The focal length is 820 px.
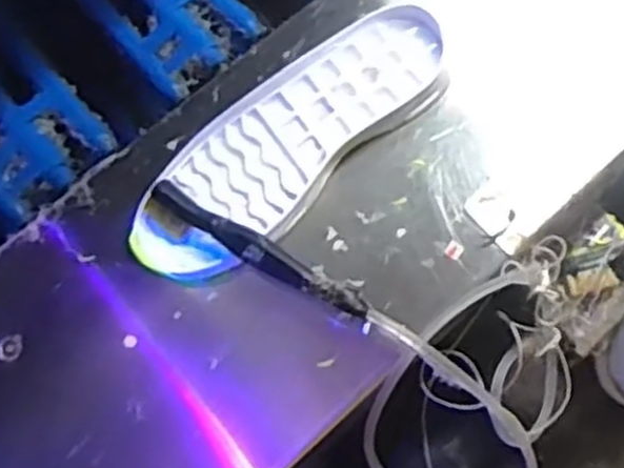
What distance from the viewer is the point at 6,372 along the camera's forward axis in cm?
57.2

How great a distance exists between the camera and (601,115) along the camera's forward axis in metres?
0.533

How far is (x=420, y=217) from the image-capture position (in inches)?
21.06

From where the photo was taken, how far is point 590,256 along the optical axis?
54.6cm

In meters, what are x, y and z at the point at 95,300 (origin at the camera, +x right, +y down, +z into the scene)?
(-0.131, 0.039, 0.565)

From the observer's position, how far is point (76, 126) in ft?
2.131

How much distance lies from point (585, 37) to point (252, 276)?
0.286 metres

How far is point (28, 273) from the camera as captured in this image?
582mm

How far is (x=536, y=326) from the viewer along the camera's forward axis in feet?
1.756

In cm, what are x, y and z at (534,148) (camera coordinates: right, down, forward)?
(15.1, -5.7, 53.2)

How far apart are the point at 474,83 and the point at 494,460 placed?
0.278 m

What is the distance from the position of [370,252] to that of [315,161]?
71 mm

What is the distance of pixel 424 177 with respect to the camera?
54.3 centimetres

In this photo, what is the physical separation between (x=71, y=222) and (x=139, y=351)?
105mm

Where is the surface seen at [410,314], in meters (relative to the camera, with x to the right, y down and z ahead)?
(0.065, 0.050, 0.518)

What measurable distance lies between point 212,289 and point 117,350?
6.7 centimetres

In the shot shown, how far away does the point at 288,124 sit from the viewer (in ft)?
1.844
